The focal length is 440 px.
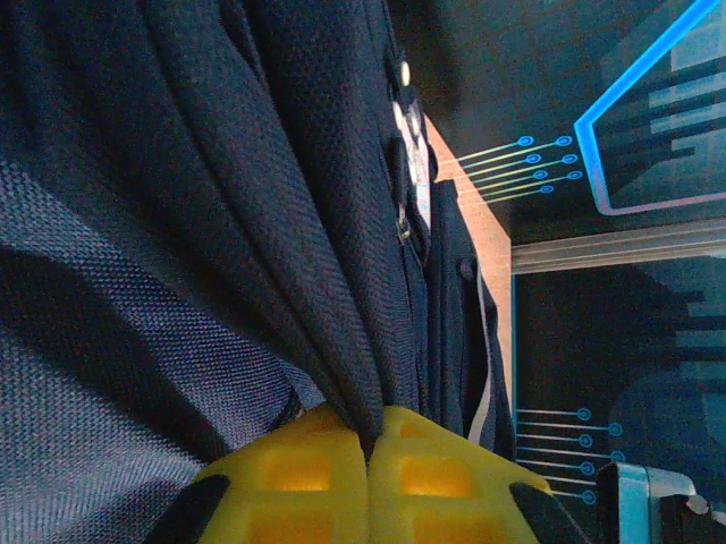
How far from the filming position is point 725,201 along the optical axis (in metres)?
0.58

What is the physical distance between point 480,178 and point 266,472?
1.909 ft

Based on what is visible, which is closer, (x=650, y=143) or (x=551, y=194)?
(x=650, y=143)

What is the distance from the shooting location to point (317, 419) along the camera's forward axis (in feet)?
0.27

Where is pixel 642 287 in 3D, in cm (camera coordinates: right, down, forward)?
(42.8, 2.4, 66.9)

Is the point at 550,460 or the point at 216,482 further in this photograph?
the point at 550,460

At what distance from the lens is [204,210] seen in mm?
70

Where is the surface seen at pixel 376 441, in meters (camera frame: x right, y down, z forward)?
(0.002, 0.029, 0.074)

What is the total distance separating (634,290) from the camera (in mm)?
674

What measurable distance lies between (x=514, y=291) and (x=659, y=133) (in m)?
0.35

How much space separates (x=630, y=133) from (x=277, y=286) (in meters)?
0.55

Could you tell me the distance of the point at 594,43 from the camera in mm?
395

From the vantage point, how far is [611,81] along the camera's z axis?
43.0cm

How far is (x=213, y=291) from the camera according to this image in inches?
3.19

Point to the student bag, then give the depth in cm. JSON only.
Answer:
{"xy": [227, 204], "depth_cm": 6.9}

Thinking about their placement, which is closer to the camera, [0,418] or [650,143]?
[0,418]

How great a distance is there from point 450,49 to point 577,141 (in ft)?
0.66

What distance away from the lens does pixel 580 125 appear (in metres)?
0.49
